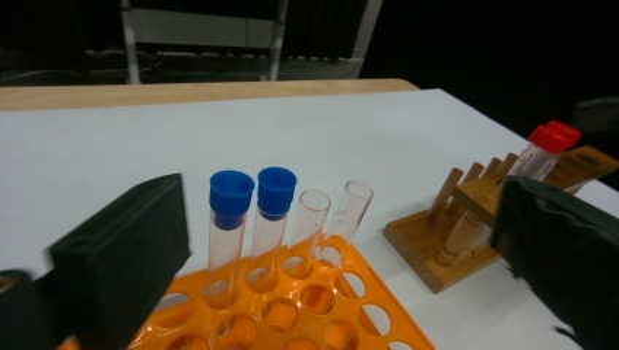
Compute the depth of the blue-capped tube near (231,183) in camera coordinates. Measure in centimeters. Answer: Roughly 12 cm.
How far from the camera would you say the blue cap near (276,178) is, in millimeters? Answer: Approximately 136 mm.
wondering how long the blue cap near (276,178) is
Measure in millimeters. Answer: Maybe 22 mm.
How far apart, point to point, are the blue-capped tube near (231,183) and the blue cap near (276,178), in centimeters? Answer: It comes to 2 cm.
